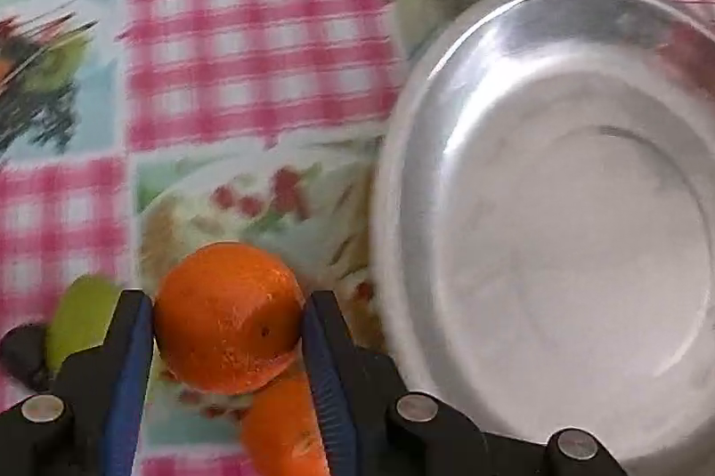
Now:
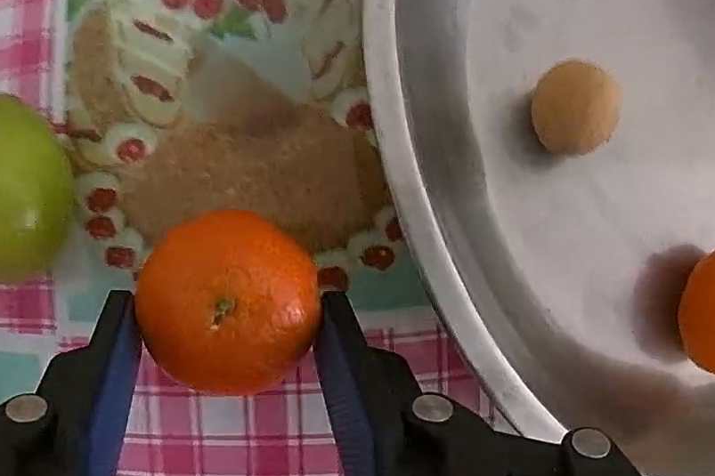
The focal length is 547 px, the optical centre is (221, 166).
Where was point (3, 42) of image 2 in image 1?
[80, 225]
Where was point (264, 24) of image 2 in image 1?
[293, 221]
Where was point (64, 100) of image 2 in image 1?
[139, 277]
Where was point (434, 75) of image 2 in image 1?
[421, 263]
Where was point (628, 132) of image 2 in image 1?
[565, 282]
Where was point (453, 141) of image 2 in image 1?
[434, 308]
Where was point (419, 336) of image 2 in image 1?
hidden
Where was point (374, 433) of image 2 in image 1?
on the gripper
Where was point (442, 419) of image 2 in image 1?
on the gripper
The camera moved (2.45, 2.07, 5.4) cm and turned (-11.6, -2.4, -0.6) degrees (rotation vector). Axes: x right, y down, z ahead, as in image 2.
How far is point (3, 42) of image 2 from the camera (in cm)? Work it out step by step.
Same point in image 1: (80, 225)
Lens distortion: too large to triangulate
Depth ≈ 16.9 cm
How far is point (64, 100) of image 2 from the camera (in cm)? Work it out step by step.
Same point in image 1: (139, 277)
Lens distortion: small
Without the rotation = (139, 277) rotated by (11.6, 2.4, 0.6) degrees = (163, 164)
Parallax in x = 163 - 64 = 99 px
Pixels from centre = 163 - 221 = -58 px
Depth = (focal length × move right - pixels from centre × move ahead) / parallax = (547 × 2.45 - (-58) × 5.4) / 99 = (1340.15 - (-313.2)) / 99 = 1653.35 / 99 = 16.7 cm
